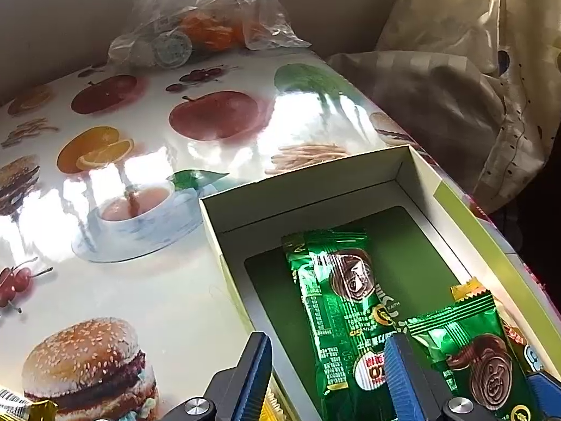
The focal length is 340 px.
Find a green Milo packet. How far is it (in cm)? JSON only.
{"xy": [331, 268], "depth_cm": 17.9}
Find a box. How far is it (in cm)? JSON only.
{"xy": [428, 244], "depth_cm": 21.8}
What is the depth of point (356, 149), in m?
0.26
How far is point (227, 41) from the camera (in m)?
0.33
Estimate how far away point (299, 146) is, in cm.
25.9
